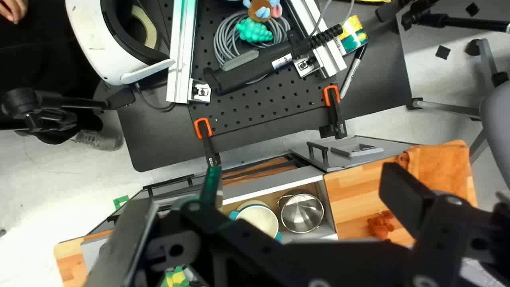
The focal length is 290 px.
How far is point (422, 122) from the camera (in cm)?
141.6
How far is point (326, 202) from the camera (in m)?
0.818
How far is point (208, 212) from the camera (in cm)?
10.7
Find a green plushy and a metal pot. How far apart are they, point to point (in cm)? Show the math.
Green plushy: pixel (254, 33), depth ≈ 54.9 cm
Metal pot: pixel (301, 208), depth ≈ 84.3 cm
Difference across the image ≈ 41.8 cm
Depth difference = 84.3 − 54.9 = 29.4 cm
Straight-line distance = √(difference across the image² + depth difference²) = √(41.8² + 29.4²) = 51.1 cm
